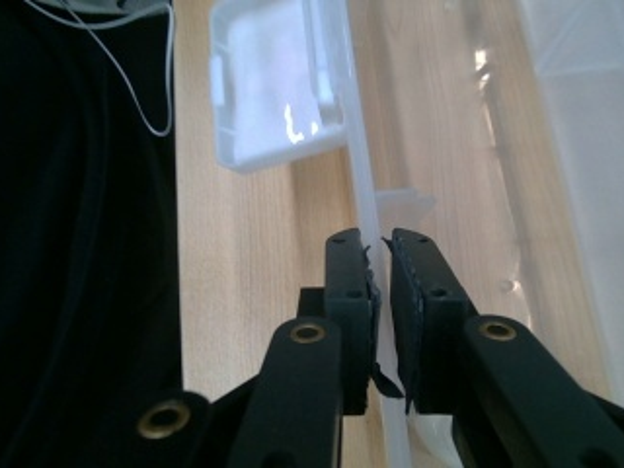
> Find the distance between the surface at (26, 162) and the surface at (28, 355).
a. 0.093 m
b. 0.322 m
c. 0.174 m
a. 0.093 m
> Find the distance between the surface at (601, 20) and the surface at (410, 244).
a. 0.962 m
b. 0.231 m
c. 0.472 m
b. 0.231 m
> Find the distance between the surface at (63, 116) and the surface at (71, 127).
0.007 m
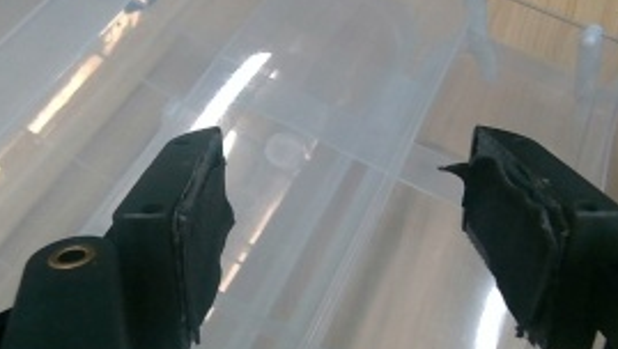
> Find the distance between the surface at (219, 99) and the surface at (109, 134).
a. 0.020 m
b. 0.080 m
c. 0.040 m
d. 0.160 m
b. 0.080 m
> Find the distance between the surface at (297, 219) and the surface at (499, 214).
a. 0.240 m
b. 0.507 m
a. 0.240 m
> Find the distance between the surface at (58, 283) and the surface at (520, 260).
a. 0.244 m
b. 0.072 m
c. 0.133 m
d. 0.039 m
b. 0.072 m
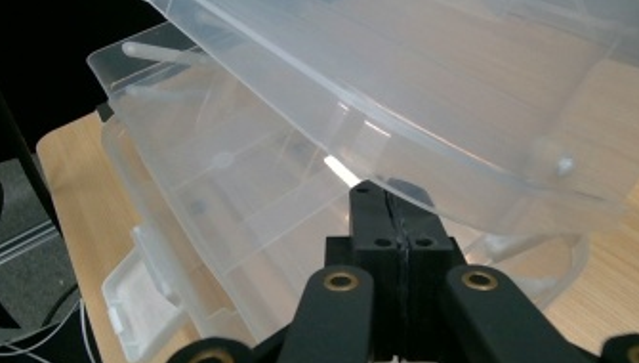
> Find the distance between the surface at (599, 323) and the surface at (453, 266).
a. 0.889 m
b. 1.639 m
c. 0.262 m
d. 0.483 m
c. 0.262 m
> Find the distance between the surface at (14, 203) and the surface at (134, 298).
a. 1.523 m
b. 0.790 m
a. 1.523 m
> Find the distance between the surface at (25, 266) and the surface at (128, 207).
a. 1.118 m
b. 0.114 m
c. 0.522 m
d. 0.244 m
a. 1.118 m
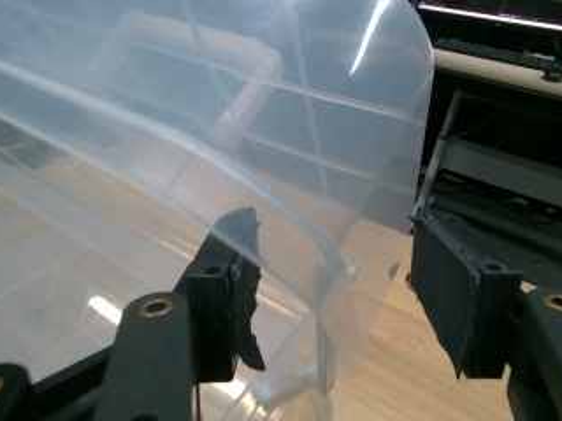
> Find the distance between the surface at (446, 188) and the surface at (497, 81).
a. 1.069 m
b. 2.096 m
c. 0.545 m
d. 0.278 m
a. 1.069 m
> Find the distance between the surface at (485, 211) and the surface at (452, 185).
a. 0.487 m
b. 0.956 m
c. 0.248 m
c. 0.248 m
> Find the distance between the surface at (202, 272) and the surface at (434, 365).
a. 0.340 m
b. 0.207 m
a. 0.340 m
